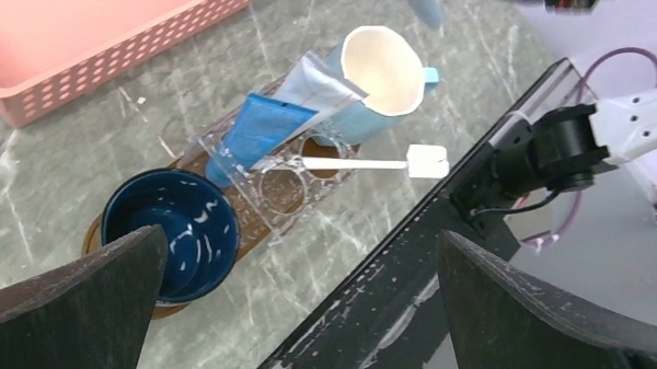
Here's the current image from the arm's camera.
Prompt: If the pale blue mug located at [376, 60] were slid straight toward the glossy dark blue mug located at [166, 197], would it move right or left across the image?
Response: Left.

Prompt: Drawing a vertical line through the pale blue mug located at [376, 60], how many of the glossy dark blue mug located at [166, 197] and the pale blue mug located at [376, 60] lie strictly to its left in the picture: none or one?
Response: One.

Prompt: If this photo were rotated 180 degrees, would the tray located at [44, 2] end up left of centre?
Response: No.

